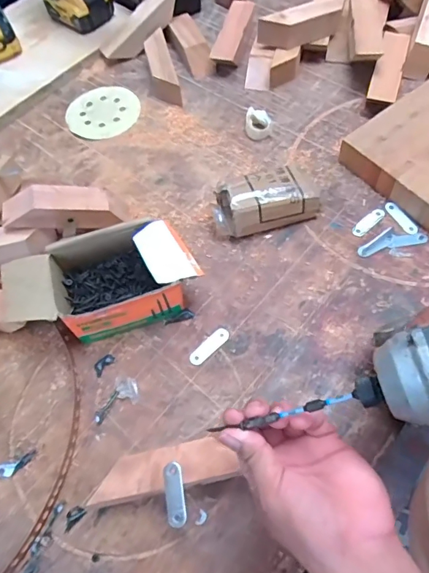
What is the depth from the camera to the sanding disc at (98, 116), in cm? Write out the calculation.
Edge pixels: (65, 112), (140, 112)
Real size across the line of sight ≈ 12.3 cm
Size in the image = 140 − 65 = 75 px
Focal length ≈ 450 px
Depth = focal length × real size ÷ size in the image = 450 × 12.3 ÷ 75 = 73.8 cm
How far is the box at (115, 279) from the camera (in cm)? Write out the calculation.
Edge pixels: (3, 313), (194, 259)
Real size across the line of sight ≈ 23.7 cm
Size in the image = √((194 − 3)² + (313 − 259)²) = 198 px
Depth = focal length × real size ÷ size in the image = 450 × 23.7 ÷ 198 = 53.9 cm
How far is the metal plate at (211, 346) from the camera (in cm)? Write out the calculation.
Edge pixels: (191, 363), (227, 330)
Real size across the line of sight ≈ 5.8 cm
Size in the image = √((227 − 191)² + (363 − 330)²) = 49 px
Depth = focal length × real size ÷ size in the image = 450 × 5.8 ÷ 49 = 53.3 cm
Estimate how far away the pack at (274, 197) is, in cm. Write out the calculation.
Edge pixels: (214, 217), (316, 190)
Real size across the line of sight ≈ 14.1 cm
Size in the image = √((316 − 214)² + (217 − 190)²) = 106 px
Depth = focal length × real size ÷ size in the image = 450 × 14.1 ÷ 106 = 59.9 cm
